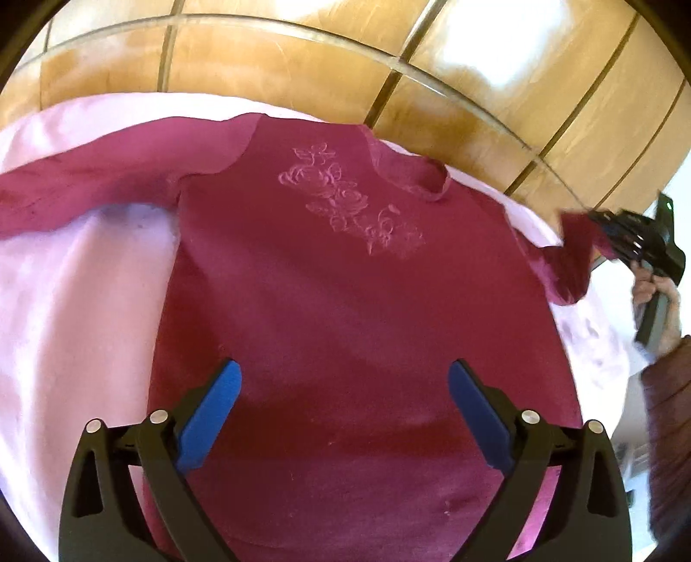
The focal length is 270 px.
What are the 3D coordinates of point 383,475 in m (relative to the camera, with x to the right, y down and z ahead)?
(0.019, 0.095, 0.108)

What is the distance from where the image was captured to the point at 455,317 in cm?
18.9

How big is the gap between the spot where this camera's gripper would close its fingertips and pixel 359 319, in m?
0.031

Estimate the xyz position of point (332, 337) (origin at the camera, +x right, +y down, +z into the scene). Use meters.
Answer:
(-0.007, 0.027, 0.144)

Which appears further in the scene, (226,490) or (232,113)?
(232,113)

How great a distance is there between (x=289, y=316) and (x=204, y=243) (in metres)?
0.066

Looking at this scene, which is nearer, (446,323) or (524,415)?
(524,415)

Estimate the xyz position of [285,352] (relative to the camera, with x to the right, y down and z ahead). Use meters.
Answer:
(-0.030, 0.033, 0.129)

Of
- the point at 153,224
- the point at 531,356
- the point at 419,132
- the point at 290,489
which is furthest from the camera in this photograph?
the point at 419,132

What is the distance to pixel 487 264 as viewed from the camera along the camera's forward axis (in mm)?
248

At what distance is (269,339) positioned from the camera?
0.425ft

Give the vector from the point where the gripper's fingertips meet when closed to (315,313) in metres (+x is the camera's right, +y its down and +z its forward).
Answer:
(-0.016, -0.020, 0.017)

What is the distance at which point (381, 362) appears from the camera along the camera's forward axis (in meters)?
0.146

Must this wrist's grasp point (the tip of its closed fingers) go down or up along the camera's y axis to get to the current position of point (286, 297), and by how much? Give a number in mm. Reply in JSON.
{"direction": "up", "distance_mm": 29}

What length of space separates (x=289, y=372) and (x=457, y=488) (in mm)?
121

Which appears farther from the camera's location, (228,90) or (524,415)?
(228,90)

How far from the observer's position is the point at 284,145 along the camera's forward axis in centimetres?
21.4

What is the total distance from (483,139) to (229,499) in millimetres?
621

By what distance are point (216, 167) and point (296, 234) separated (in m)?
0.086

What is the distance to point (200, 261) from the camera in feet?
0.446

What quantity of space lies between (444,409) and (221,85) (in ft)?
1.724

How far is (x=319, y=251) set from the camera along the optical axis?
17.1 cm

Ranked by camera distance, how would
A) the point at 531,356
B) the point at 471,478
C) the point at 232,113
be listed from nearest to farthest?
the point at 471,478
the point at 531,356
the point at 232,113

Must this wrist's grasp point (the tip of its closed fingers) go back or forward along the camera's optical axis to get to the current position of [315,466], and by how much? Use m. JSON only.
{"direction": "back", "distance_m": 0.029}

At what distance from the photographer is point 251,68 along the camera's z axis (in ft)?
0.986

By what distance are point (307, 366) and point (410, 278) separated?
0.103 meters

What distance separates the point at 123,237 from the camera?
0.136 m
